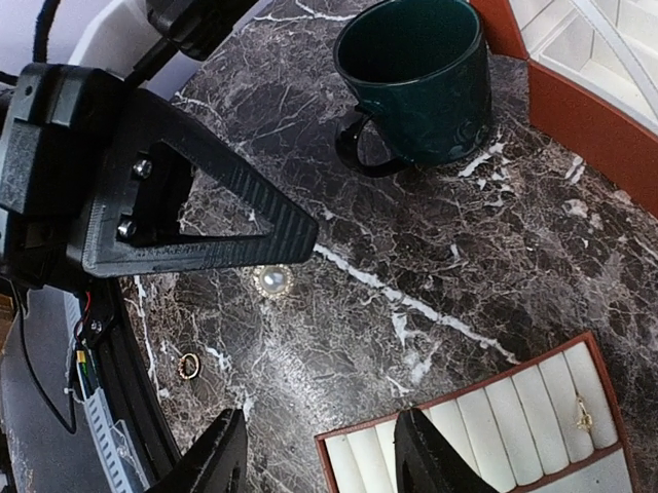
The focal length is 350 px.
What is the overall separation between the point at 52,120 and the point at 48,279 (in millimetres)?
346

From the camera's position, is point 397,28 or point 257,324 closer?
point 397,28

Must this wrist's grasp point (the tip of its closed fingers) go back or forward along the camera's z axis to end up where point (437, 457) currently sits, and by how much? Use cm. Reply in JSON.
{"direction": "back", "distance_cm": 2.8}

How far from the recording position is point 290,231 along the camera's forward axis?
11.6 cm

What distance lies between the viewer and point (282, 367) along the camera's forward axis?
0.745 feet

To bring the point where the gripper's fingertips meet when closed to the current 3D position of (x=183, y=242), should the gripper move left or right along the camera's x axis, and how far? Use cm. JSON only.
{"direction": "left", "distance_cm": 4.7}

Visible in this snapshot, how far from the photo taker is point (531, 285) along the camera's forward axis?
17.3 centimetres

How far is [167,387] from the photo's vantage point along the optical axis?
0.881 ft

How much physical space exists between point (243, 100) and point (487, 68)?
272mm

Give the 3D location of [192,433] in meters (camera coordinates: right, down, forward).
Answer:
(-0.100, 0.148, 0.240)

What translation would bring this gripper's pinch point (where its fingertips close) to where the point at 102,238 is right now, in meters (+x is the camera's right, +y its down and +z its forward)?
(-0.073, -0.055, 0.010)

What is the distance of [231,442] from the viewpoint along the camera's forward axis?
0.08 meters

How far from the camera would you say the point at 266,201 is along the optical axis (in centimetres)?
11.3

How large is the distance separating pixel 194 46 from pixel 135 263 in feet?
0.28

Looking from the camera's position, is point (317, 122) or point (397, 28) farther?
point (317, 122)

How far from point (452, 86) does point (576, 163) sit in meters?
0.10

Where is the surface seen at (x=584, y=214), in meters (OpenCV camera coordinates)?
(0.157, -0.020, 0.168)

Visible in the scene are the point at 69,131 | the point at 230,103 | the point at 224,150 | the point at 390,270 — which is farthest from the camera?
the point at 230,103

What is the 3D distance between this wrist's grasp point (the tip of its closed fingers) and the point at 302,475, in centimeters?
13.6

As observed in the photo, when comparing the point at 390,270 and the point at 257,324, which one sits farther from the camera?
the point at 257,324

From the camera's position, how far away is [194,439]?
238 mm

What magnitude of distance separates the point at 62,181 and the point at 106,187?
0.62 inches

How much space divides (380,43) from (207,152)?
0.536ft

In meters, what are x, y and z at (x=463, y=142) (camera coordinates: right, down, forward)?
(0.089, -0.065, 0.199)

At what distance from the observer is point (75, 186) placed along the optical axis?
0.10 m

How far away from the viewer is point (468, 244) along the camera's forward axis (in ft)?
0.65

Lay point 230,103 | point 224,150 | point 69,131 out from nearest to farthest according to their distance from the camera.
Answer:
1. point 69,131
2. point 224,150
3. point 230,103
